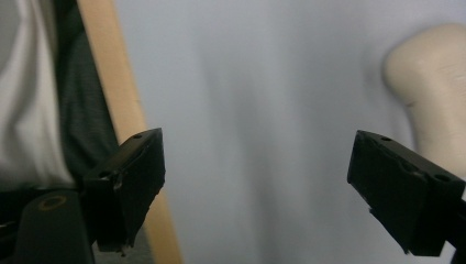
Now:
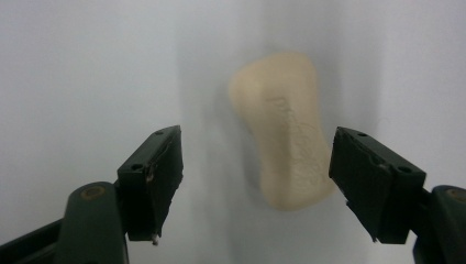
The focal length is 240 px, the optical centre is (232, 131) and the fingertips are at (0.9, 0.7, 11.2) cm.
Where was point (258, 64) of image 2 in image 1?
[416, 40]
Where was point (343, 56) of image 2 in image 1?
out of view
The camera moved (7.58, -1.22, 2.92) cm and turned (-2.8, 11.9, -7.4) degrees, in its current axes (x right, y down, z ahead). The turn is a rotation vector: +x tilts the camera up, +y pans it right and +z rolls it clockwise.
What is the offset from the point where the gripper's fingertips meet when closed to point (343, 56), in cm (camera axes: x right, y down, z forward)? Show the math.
Same point in image 1: out of view, so can't triangulate
Estimated depth: about 15.4 cm
Right of the camera = (x - centre x) * depth / focal length = (343 - 232) * 15.4 / 240 = 7.1 cm
Down from the camera = (y - centre y) * depth / focal length = (56 - 131) * 15.4 / 240 = -4.8 cm
Offset = (right, down, depth) - fingertips = (7.1, -4.8, 15.4) - (0.9, 0.7, 11.2) = (6.2, -5.5, 4.2) cm
If I closed now, would that point be between the fingertips? no
